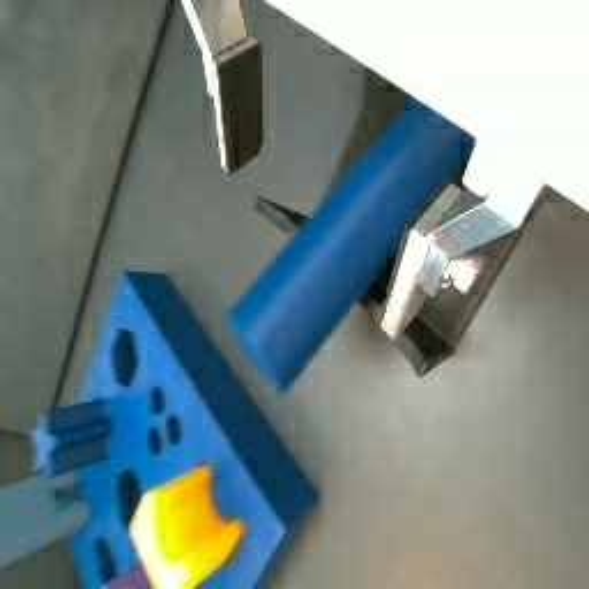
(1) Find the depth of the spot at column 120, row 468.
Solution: 33.3 cm
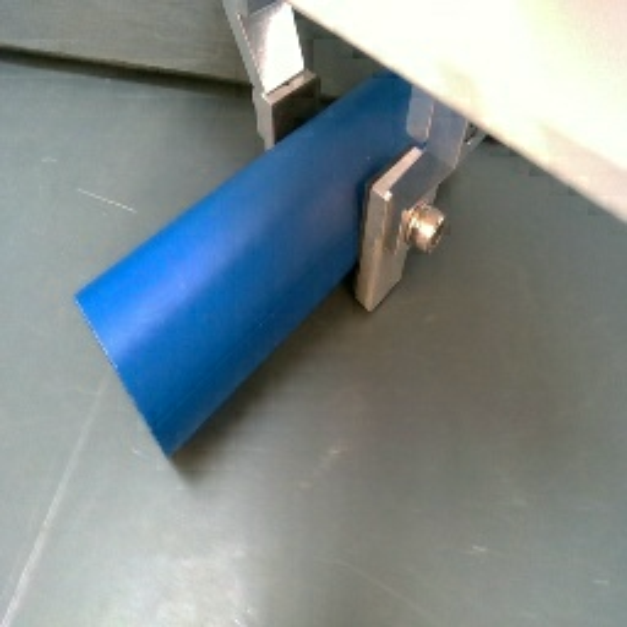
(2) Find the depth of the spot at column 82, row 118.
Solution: 18.9 cm
